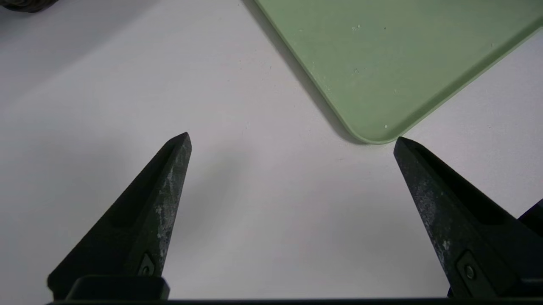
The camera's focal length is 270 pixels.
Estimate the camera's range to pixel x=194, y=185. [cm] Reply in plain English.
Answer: The depth at pixel x=194, y=185 is 24.3 cm.
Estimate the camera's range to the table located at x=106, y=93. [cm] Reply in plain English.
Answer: The depth at the table located at x=106, y=93 is 23.7 cm.
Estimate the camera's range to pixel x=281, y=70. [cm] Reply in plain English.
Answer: The depth at pixel x=281, y=70 is 24.9 cm.
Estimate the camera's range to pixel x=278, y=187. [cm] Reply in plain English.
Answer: The depth at pixel x=278, y=187 is 24.9 cm.
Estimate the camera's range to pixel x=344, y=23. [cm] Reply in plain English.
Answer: The depth at pixel x=344, y=23 is 25.1 cm.
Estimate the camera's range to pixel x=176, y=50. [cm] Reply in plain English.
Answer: The depth at pixel x=176, y=50 is 24.2 cm.
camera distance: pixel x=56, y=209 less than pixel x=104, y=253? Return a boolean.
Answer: false
